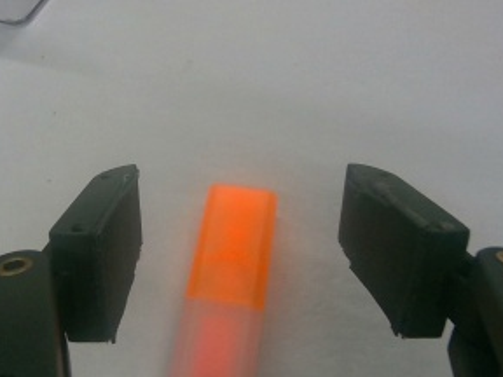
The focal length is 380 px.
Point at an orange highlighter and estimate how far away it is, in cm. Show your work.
Location: (215, 349)
Opposite edges: (187, 293), (265, 303)
Size in pixels = √((265 − 187)² + (303 − 293)²) = 79 px
Real size ≈ 2.4 cm
Depth = focal length × real size ÷ size in pixels = 380 × 2.4 ÷ 79 = 11.5 cm
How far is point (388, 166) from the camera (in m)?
0.15
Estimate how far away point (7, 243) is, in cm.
14.3
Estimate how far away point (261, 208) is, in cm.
12.6
